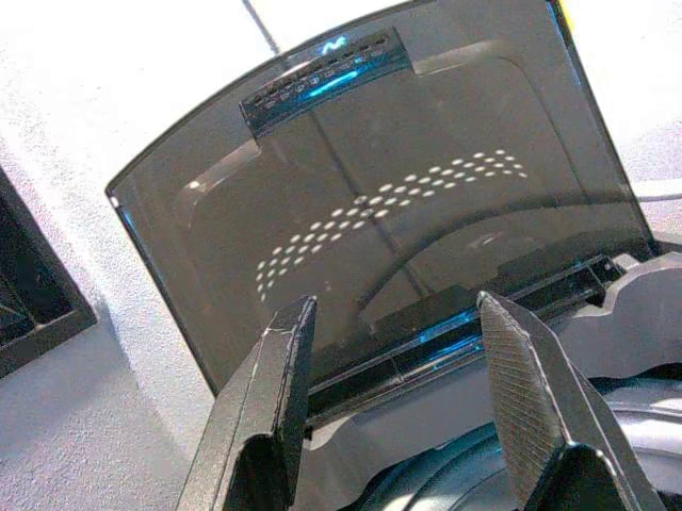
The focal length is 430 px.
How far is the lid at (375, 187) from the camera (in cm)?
37.3
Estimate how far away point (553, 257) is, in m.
0.388
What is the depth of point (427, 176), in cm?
37.3
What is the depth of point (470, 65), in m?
0.356
